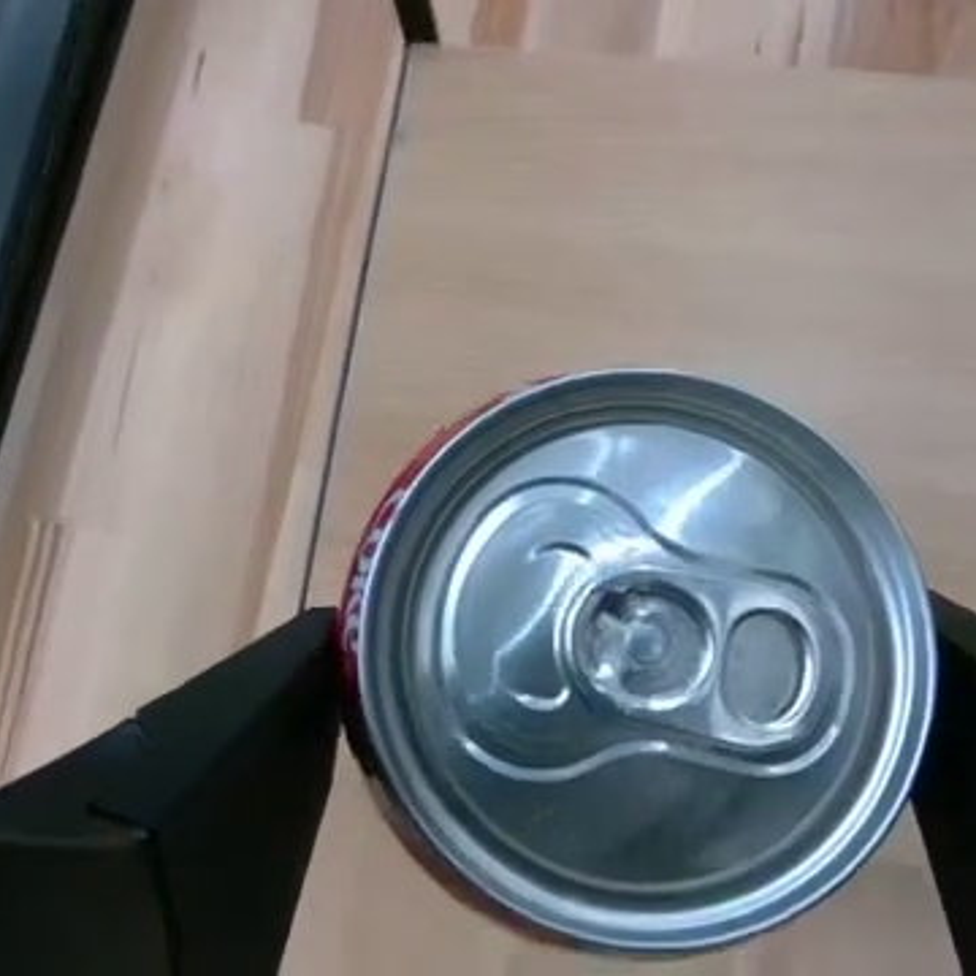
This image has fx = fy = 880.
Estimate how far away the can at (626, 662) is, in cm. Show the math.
Real size ≈ 5.8 cm
Edge pixels: (342, 662), (933, 662)
Size in pixels = 933 − 342 = 591 px
Depth = focal length × real size ÷ size in pixels = 880 × 5.8 ÷ 591 = 8.6 cm
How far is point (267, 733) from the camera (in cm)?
8.0
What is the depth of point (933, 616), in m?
0.09
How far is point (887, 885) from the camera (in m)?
0.23
